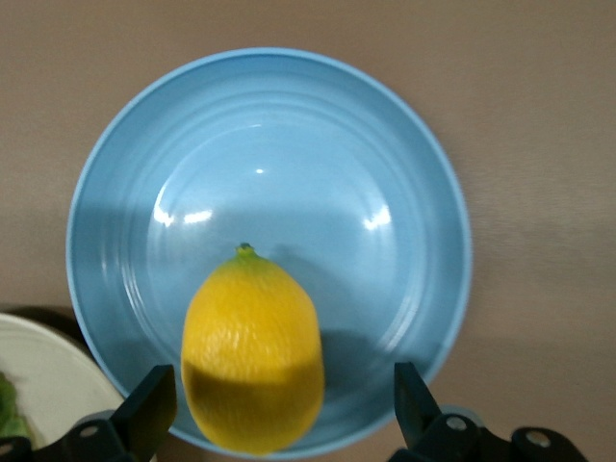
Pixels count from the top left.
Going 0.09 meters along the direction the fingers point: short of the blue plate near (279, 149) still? no
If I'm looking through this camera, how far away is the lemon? 0.143 meters.
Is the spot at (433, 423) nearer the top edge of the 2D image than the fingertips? No.
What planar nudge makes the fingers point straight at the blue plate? Move the gripper 0.005 meters left and 0.099 meters up.
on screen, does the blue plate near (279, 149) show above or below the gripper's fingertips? The blue plate near (279, 149) appears above the gripper's fingertips in the picture.
